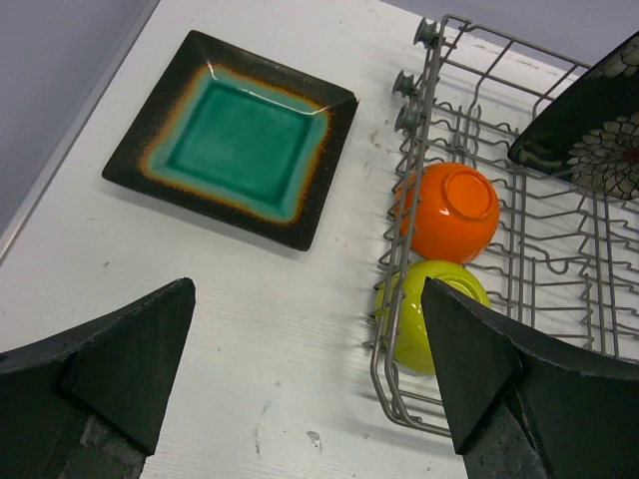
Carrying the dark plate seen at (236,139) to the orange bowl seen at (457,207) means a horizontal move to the right in the frame.
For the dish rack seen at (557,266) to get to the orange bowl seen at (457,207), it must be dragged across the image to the left.
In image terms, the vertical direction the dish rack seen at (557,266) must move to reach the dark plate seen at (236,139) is up.
